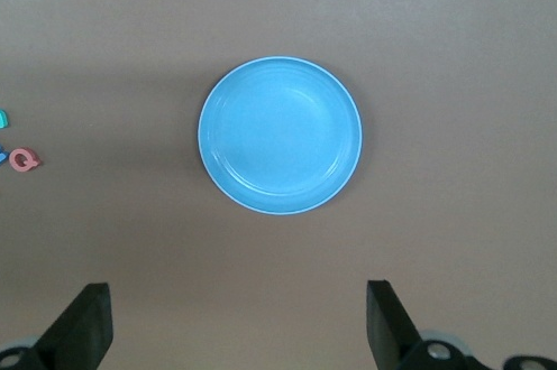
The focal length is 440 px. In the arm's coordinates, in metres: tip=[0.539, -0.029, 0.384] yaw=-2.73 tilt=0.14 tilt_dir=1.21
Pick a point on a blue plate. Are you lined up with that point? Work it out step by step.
Blue plate: at (281, 135)
Going straight down, the gripper lands at: (286, 111)
Gap right in the picture ≈ -0.007 m
Gap up in the picture ≈ -0.029 m
Picture right, in the arm's axes = (cos(yaw), sin(yaw)) = (cos(-2.73), sin(-2.73)) = (-0.916, -0.400)
Picture up, in the arm's axes = (-sin(yaw), cos(yaw)) = (0.400, -0.916)
Move = gap right · picture right + gap up · picture up = -0.007 · (-0.916, -0.400) + (-0.029) · (0.400, -0.916) = (-0.005, 0.029) m
Goal = tip + move = (0.539, -0.029) + (-0.005, 0.029) = (0.534, 0.000) m
Length of the move = √((-0.005)² + 0.029²) = 0.029 m
Lined up (within 0.02 m)? 0.029 ≥ 0.02, so no
